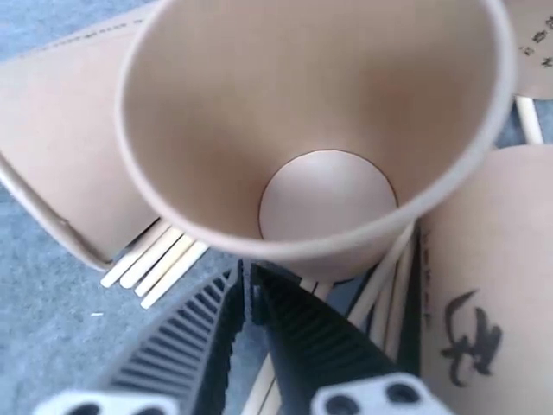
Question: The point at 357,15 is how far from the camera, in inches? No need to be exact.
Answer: 4 inches

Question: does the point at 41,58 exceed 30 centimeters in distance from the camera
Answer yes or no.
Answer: no

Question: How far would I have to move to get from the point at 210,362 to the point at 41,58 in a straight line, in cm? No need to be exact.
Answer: 9 centimeters

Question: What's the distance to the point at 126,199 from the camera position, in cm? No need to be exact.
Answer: 11 centimeters

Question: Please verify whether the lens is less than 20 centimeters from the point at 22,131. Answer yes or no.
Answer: yes

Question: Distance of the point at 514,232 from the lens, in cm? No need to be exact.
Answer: 10 centimeters

